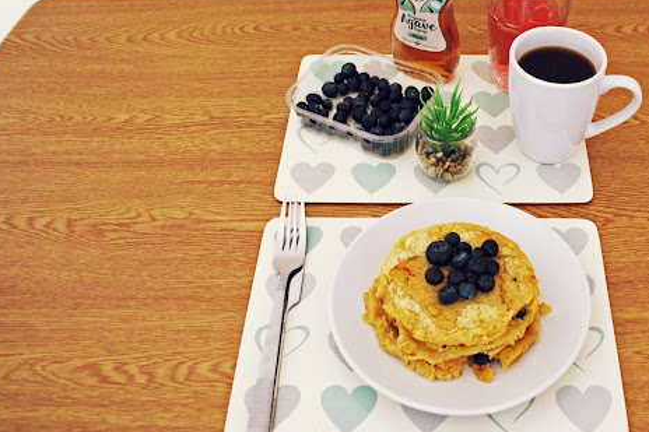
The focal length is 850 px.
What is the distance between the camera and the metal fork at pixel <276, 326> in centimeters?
63.7

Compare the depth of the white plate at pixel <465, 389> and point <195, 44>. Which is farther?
point <195, 44>

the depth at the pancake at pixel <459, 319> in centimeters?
60.4

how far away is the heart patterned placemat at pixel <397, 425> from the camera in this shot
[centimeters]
59.8

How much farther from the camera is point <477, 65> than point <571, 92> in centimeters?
15.7

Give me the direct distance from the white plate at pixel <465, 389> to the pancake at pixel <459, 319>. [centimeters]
4.9

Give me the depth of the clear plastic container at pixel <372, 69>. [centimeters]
83.8

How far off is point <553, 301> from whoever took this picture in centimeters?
64.5

